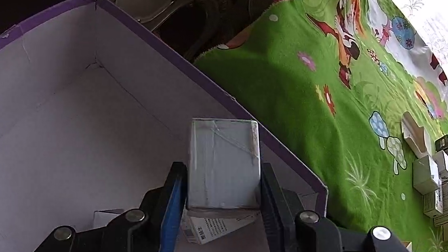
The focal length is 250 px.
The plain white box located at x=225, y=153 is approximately 3.1 centimetres in width.
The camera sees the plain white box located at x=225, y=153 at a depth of 11.0 centimetres.
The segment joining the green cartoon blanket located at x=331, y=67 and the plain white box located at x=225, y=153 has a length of 23.1 centimetres.
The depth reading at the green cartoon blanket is 28.5 centimetres.
